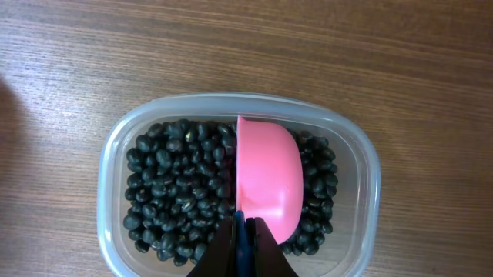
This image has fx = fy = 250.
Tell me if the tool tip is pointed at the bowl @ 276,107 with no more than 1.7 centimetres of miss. no
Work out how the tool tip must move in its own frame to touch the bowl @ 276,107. right 1.8 centimetres / up 2.9 centimetres / forward 6.2 centimetres
